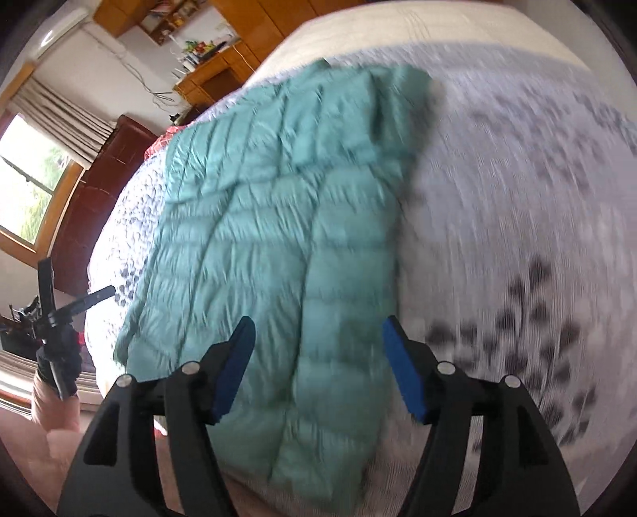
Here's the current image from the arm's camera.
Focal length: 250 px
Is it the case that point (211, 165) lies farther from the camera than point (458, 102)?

yes

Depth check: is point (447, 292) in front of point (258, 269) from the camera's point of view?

yes

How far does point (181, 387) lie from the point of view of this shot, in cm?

6.4 centimetres

